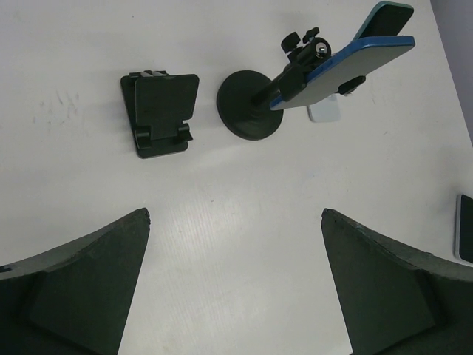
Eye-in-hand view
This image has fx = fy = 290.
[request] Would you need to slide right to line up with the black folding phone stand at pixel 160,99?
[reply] no
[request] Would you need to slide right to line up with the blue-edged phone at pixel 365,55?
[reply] yes
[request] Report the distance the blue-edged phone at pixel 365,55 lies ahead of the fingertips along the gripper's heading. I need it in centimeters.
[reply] about 14.6 cm
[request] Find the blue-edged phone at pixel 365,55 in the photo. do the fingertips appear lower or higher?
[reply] lower
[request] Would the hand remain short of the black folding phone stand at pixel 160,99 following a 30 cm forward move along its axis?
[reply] no
